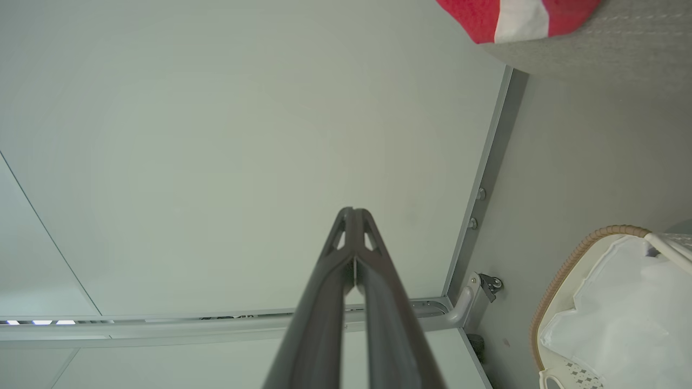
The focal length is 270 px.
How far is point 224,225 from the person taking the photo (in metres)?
0.725

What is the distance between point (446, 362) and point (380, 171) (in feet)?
1.839

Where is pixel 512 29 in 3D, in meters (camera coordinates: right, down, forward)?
(0.122, -0.120, 0.187)

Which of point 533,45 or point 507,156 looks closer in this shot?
point 533,45

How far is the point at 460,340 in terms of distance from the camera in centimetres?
78.0

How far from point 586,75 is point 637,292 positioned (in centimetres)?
34.8

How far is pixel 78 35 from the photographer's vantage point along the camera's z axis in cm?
49.1

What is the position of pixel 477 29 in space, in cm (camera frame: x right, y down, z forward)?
(10.5, -13.0, 20.4)

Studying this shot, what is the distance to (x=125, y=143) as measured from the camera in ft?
1.961

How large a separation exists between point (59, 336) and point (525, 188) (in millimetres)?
1382

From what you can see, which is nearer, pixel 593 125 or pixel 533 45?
pixel 533 45

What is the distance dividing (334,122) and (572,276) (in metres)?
0.522

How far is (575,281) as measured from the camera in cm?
37.9

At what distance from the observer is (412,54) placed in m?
0.562

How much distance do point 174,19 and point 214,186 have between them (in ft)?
1.199

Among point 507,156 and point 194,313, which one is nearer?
point 507,156

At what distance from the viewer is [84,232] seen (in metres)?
0.690

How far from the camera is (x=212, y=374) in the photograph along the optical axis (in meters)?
0.702

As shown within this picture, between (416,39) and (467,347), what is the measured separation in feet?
2.721

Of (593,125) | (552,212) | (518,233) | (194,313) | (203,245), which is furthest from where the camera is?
(194,313)

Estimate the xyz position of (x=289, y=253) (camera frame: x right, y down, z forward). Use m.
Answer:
(-0.167, 0.180, 0.796)

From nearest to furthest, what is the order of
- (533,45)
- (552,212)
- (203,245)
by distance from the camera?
(533,45) → (552,212) → (203,245)

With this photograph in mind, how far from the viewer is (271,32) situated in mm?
529
